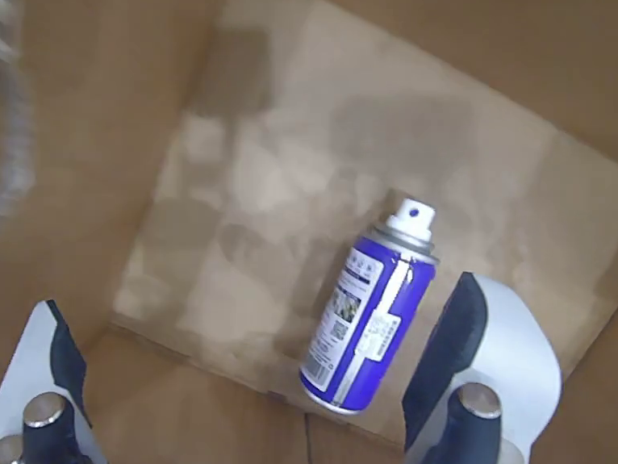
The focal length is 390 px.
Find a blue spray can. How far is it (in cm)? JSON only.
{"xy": [372, 313], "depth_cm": 19.2}
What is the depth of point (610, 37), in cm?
11.3
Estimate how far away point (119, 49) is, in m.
0.121
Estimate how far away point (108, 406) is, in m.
0.195
